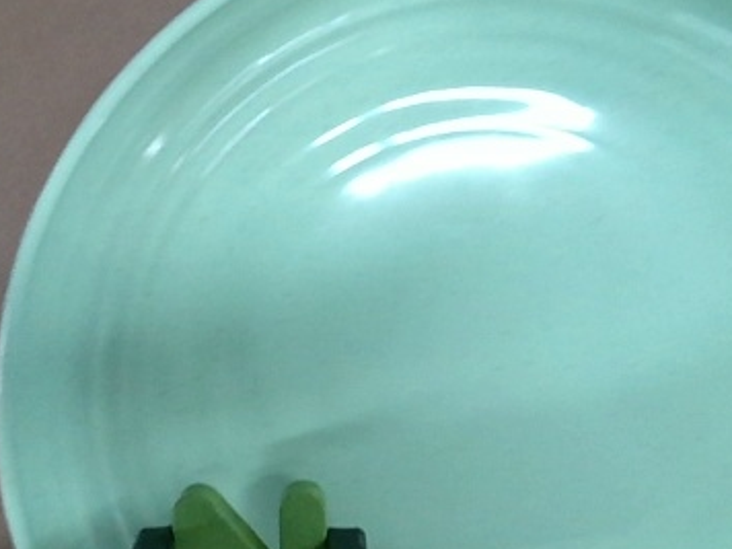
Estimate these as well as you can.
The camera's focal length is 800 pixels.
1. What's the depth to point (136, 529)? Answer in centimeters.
That's 17.1 cm.
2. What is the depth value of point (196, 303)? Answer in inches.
6.7 in, roughly.
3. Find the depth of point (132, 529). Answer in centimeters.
That's 17.1 cm.
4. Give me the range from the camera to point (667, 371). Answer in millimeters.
I'd estimate 174 mm.
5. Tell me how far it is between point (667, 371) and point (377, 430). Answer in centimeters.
Straight line: 6.3 cm.
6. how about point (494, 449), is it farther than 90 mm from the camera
Yes.
